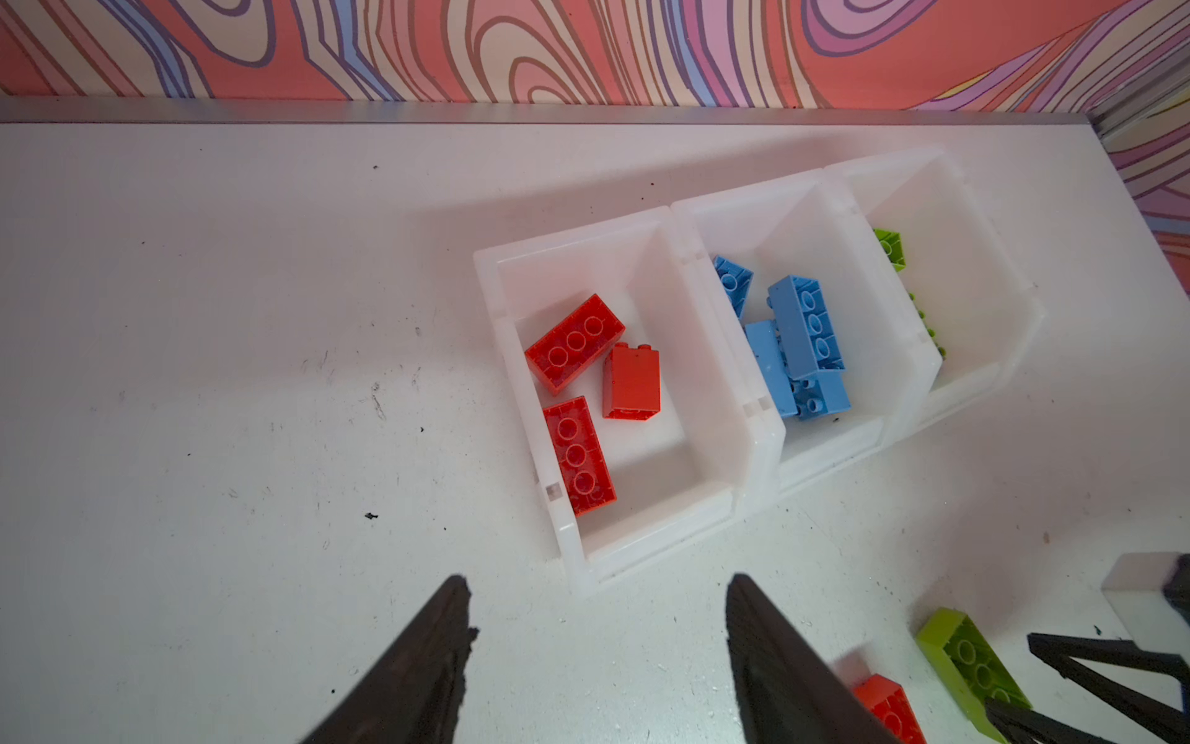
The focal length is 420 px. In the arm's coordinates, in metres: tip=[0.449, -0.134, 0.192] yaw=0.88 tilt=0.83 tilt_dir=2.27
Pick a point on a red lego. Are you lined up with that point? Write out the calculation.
Red lego: pixel (630, 365)
Where the gripper would land if it went straight down: (539, 555)
Gap right in the image ≈ 0.051 m
Gap up in the image ≈ 0.106 m
Image right, in the arm's axes = (cos(yaw), sin(yaw)) = (cos(0.88), sin(0.88)) = (0.637, 0.771)
Image up, in the arm's axes = (-sin(yaw), cos(yaw)) = (-0.771, 0.637)
Move = gap right × image right + gap up × image up = 0.051 × (0.637, 0.771) + 0.106 × (-0.771, 0.637) = (-0.049, 0.107) m
Goal = tip + move = (0.449, -0.134) + (-0.049, 0.107) = (0.400, -0.027) m
Distance to move = √((-0.049)² + 0.107²) = 0.118 m
Lined up (within 0.02 m)? 0.118 ≥ 0.02, so no
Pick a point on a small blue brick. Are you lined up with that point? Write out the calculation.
Small blue brick: pixel (762, 332)
Where the gripper would land if it went straight down: (539, 555)
Gap right in the image ≈ 0.146 m
Gap up in the image ≈ 0.134 m
Image right, in the arm's axes = (cos(yaw), sin(yaw)) = (cos(0.88), sin(0.88)) = (0.637, 0.771)
Image up, in the arm's axes = (-sin(yaw), cos(yaw)) = (-0.771, 0.637)
Move = gap right × image right + gap up × image up = 0.146 × (0.637, 0.771) + 0.134 × (-0.771, 0.637) = (-0.010, 0.198) m
Goal = tip + move = (0.449, -0.134) + (-0.010, 0.198) = (0.439, 0.064) m
Distance to move = √((-0.010)² + 0.198²) = 0.198 m
Lined up (within 0.02 m)? 0.198 ≥ 0.02, so no
